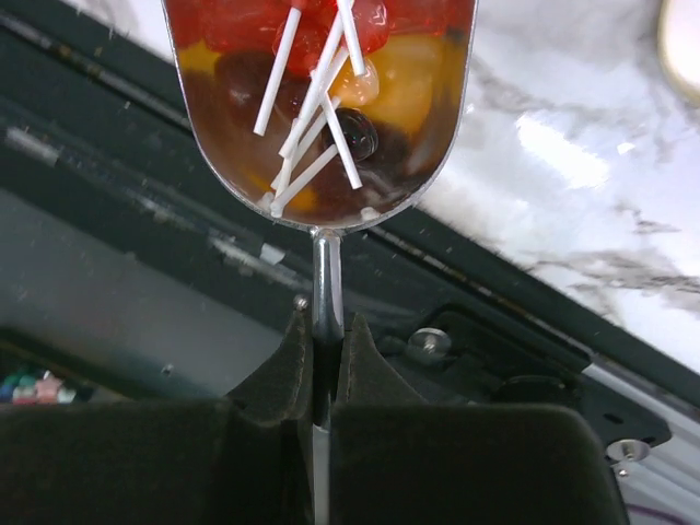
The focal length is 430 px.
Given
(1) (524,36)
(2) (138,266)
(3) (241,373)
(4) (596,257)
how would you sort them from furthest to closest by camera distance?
(3) (241,373) → (2) (138,266) → (4) (596,257) → (1) (524,36)

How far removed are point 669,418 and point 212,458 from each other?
375 mm

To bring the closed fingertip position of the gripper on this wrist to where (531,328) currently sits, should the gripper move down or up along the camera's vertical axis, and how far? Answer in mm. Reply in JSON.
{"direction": "down", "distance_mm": 23}

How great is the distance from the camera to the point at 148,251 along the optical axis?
32.3 cm

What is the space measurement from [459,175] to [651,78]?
3.65 inches

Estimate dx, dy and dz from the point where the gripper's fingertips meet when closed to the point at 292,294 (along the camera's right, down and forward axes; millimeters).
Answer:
(-38, 2, 167)

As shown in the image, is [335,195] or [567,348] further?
[567,348]

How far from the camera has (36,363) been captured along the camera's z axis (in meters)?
0.458

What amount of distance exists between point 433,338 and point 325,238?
22.5 cm

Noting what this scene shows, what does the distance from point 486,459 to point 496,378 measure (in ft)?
1.002

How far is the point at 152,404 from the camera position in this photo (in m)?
0.034

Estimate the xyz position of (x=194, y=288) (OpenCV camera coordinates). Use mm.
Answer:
(-125, 18, 337)

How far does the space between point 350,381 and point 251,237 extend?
0.225m

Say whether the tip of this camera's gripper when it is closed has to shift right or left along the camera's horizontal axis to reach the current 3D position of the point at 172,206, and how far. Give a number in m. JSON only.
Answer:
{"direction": "left", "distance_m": 0.117}

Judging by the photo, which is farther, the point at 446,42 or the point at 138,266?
the point at 138,266

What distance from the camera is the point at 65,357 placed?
0.442 metres

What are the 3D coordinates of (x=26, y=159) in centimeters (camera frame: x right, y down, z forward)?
(-22.6, -7.3, 29.4)

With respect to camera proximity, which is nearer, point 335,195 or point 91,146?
point 335,195

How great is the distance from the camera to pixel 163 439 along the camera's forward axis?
32mm

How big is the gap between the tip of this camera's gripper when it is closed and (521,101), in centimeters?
14.1

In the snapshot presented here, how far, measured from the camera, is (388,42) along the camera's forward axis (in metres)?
0.095

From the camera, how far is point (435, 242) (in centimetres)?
26.6

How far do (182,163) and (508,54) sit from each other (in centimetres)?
19.8

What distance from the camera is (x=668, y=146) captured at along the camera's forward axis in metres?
0.200

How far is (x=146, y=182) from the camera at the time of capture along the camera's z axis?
0.937ft

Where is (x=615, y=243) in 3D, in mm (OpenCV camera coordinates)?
(145, -12, 236)

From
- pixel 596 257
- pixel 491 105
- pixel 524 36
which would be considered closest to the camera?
pixel 524 36
